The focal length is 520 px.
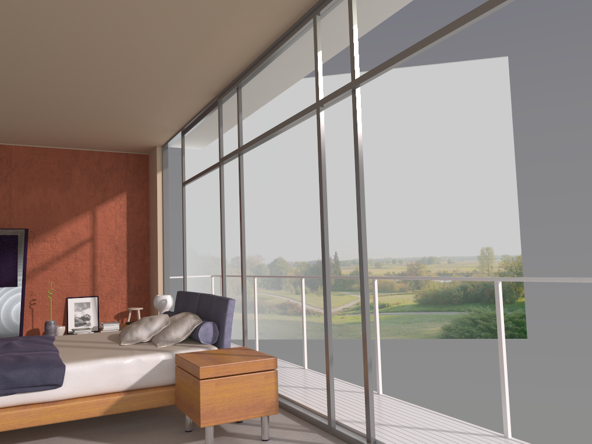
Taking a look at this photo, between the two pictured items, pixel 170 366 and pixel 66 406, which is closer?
pixel 66 406

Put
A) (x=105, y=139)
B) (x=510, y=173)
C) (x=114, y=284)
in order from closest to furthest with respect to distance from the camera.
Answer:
(x=105, y=139)
(x=114, y=284)
(x=510, y=173)

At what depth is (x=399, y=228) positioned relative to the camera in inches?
943

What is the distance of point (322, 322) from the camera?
24367 mm

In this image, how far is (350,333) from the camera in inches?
947

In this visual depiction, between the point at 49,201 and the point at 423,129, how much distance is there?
19247mm

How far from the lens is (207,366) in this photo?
11.1ft

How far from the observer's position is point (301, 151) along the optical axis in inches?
993

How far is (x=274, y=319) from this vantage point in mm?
24870

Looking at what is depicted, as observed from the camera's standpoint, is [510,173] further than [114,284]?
Yes

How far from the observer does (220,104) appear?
5.85 metres

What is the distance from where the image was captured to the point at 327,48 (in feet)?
15.4

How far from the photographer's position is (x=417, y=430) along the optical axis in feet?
11.4

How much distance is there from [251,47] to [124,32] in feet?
3.52

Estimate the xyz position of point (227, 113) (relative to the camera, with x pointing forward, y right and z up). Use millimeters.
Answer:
(6601, -871, 1384)

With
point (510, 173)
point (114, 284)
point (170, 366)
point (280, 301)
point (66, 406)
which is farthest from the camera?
point (280, 301)

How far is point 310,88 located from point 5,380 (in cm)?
2334

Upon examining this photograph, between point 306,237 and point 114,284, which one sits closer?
point 114,284

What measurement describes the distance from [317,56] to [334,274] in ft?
68.8

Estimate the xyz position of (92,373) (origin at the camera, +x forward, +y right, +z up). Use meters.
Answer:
(3.72, -1.46, -1.10)

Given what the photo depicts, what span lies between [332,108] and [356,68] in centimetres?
2204

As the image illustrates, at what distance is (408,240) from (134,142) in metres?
17.8

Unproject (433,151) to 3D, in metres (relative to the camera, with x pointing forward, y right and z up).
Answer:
(23.90, 6.39, 3.29)
